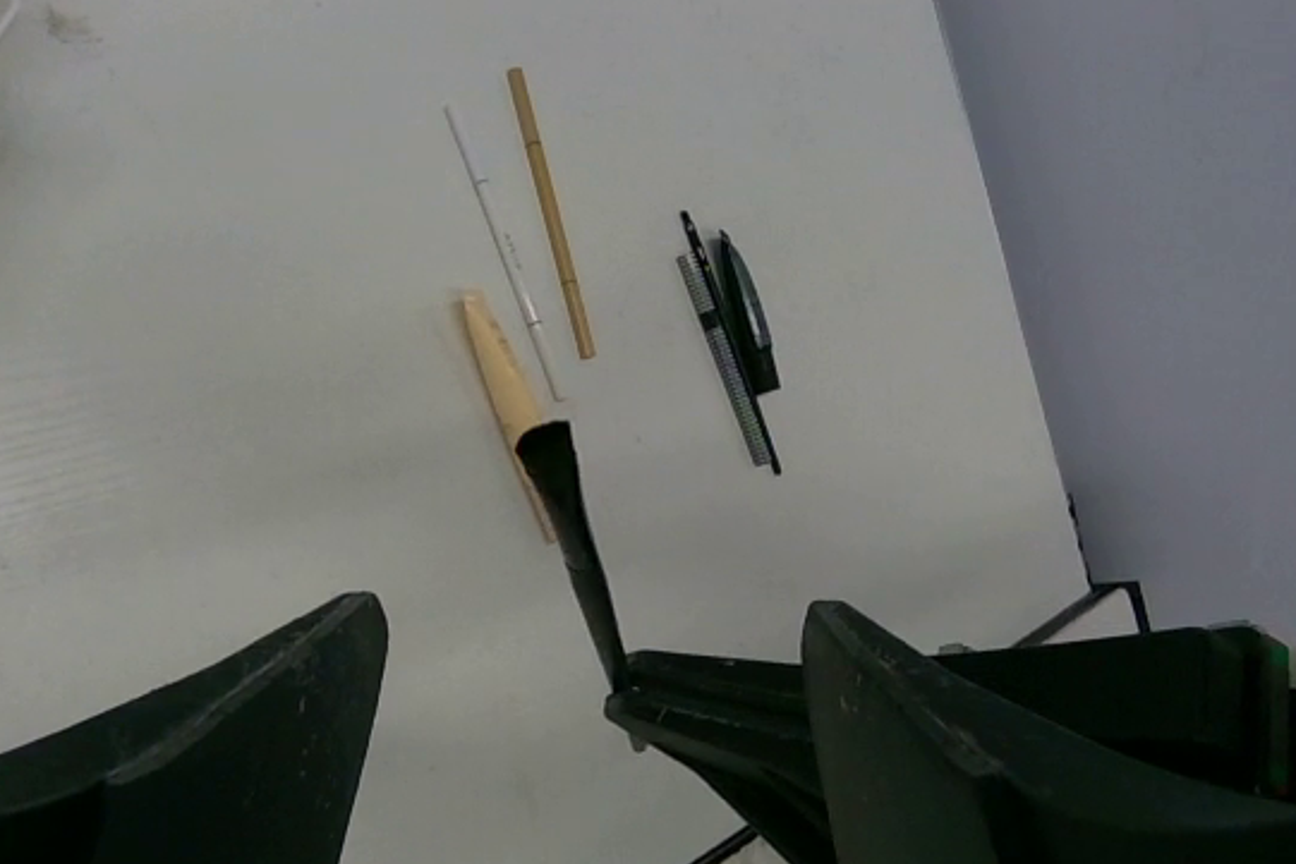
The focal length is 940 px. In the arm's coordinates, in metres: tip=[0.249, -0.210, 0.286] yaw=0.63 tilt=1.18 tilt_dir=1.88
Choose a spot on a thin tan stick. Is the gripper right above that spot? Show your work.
Thin tan stick: at (549, 211)
Spot straight below the gripper: (193, 655)
Error right in the picture ≈ 0.148 m
Error up in the picture ≈ 0.228 m
Picture right, in the arm's axes = (cos(yaw), sin(yaw)) = (cos(0.63), sin(0.63)) = (0.808, 0.589)
Picture up, in the arm's axes = (-sin(yaw), cos(yaw)) = (-0.589, 0.808)
Move = error right × picture right + error up × picture up = 0.148 × (0.808, 0.589) + 0.228 × (-0.589, 0.808) = (-0.015, 0.271) m
New position = tip + move = (0.249, -0.210) + (-0.015, 0.271) = (0.234, 0.061) m
Distance to move = √((-0.015)² + 0.271²) = 0.271 m
Lined up (within 0.02 m)? 0.271 ≥ 0.02, so no
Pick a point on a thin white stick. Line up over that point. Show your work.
Thin white stick: at (489, 218)
Spot straight below the gripper: (193, 655)
Error right in the picture ≈ 0.115 m
Error up in the picture ≈ 0.214 m
Picture right, in the arm's axes = (cos(yaw), sin(yaw)) = (cos(0.63), sin(0.63)) = (0.808, 0.589)
Picture up, in the arm's axes = (-sin(yaw), cos(yaw)) = (-0.589, 0.808)
Move = error right × picture right + error up × picture up = 0.115 × (0.808, 0.589) + 0.214 × (-0.589, 0.808) = (-0.033, 0.241) m
New position = tip + move = (0.249, -0.210) + (-0.033, 0.241) = (0.216, 0.031) m
Distance to move = √((-0.033)² + 0.241²) = 0.243 m
Lined up before the move (within 0.02 m)? 0.243 ≥ 0.02, so no
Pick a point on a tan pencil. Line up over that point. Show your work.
Tan pencil: at (499, 379)
Spot straight below the gripper: (193, 655)
Error right in the picture ≈ 0.119 m
Error up in the picture ≈ 0.131 m
Picture right, in the arm's axes = (cos(yaw), sin(yaw)) = (cos(0.63), sin(0.63)) = (0.808, 0.589)
Picture up, in the arm's axes = (-sin(yaw), cos(yaw)) = (-0.589, 0.808)
Move = error right × picture right + error up × picture up = 0.119 × (0.808, 0.589) + 0.131 × (-0.589, 0.808) = (0.019, 0.176) m
New position = tip + move = (0.249, -0.210) + (0.019, 0.176) = (0.268, -0.034) m
Distance to move = √(0.019² + 0.176²) = 0.177 m
Lined up before the move (within 0.02 m)? 0.177 ≥ 0.02, so no
